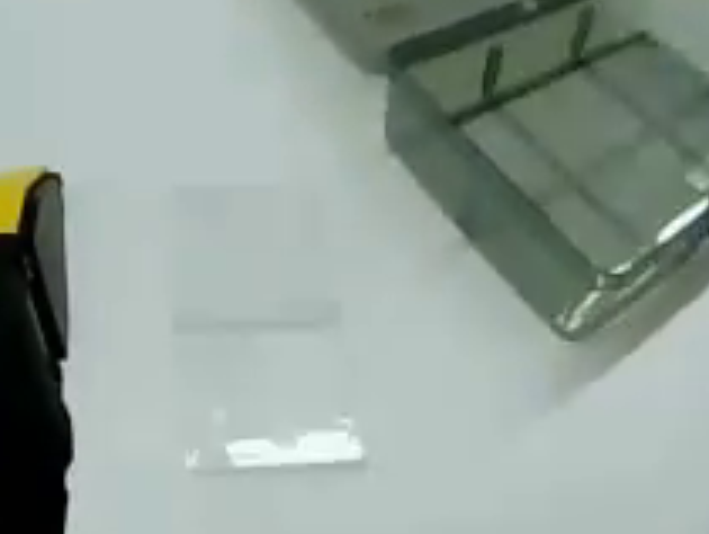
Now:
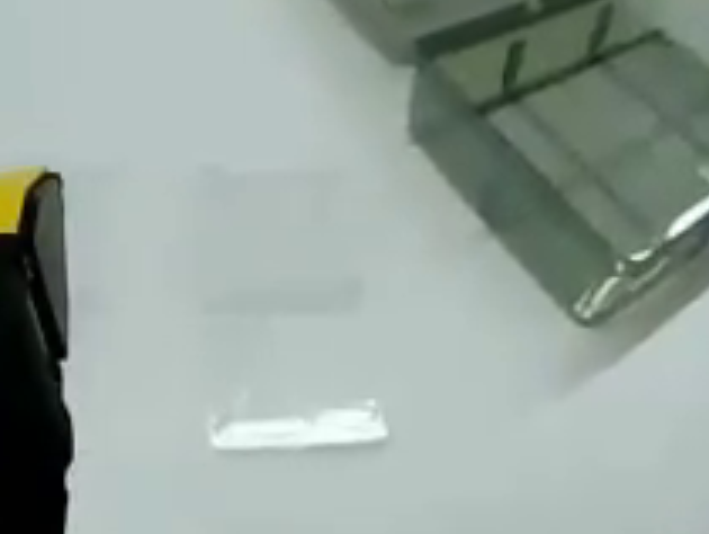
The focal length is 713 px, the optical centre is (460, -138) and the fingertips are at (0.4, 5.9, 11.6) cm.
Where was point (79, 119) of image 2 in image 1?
[59, 132]
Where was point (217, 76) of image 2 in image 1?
[193, 89]
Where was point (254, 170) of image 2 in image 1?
[230, 185]
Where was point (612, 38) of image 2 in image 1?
[595, 42]
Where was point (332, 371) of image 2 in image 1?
[313, 390]
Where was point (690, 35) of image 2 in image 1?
[676, 36]
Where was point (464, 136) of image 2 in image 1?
[438, 147]
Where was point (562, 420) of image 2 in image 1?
[547, 437]
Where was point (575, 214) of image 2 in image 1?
[553, 228]
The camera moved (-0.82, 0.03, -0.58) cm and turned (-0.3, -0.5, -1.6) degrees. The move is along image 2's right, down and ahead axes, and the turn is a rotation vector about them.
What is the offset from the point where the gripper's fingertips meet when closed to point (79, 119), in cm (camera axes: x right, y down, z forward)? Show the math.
Same point in image 1: (59, 132)
Lens distortion: too large to triangulate
Estimated depth ≈ 23.4 cm
Right of the camera ≈ -14.7 cm
Down from the camera ≈ 9.9 cm
Offset = (right, down, depth) - fingertips = (-14.7, 9.9, 23.4) - (0.4, 5.9, 11.6) = (-15.1, 4.0, 11.8) cm
Is that point where the fingertips would close? no
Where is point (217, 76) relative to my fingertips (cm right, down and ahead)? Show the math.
Same point in image 1: (193, 89)
Lens distortion: too large to triangulate
Estimated depth ≈ 27.4 cm
Right of the camera ≈ -10.1 cm
Down from the camera ≈ 8.8 cm
Offset = (right, down, depth) - fingertips = (-10.1, 8.8, 27.4) - (0.4, 5.9, 11.6) = (-10.5, 2.9, 15.8) cm
Is that point where the fingertips would close? no
